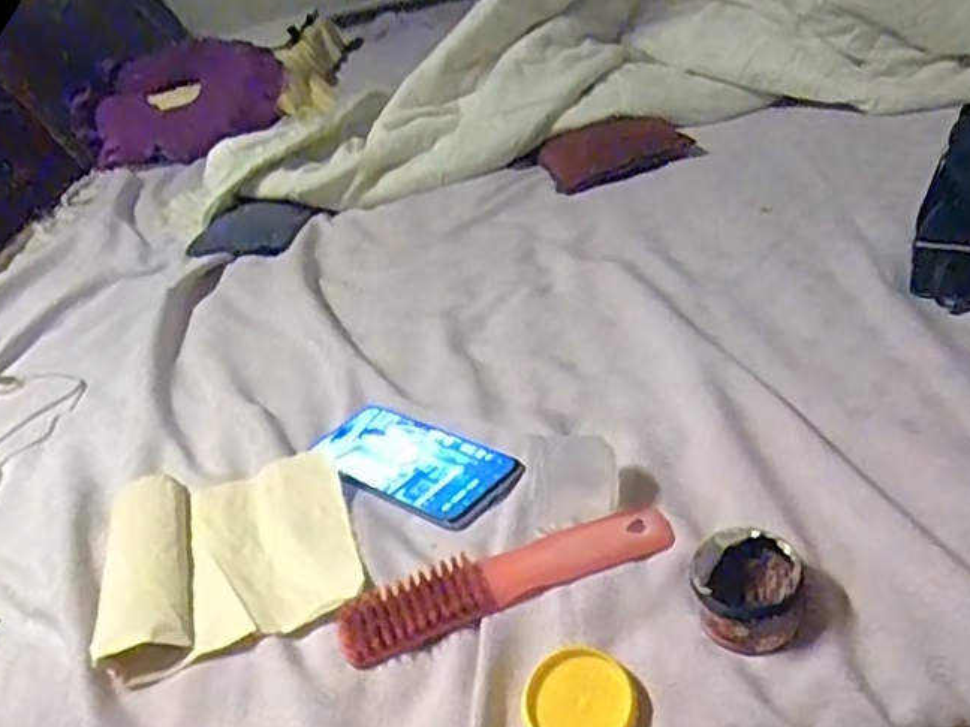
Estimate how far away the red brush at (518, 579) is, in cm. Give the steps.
Edges: (340, 644), (665, 517)
Actual size across the line of sight ~ 19.7 cm
Apparent size = sqrt((665 - 340)**2 + (644 - 517)**2) = 349 px
Focal length ~ 860 px
Depth = focal length * actual size / apparent size = 860 * 19.7 / 349 = 48.5 cm
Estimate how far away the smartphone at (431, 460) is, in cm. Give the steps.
Edges: (326, 434), (495, 502)
Actual size across the line of sight ~ 12.8 cm
Apparent size = sqrt((495 - 326)**2 + (502 - 434)**2) = 182 px
Depth = focal length * actual size / apparent size = 860 * 12.8 / 182 = 60.5 cm
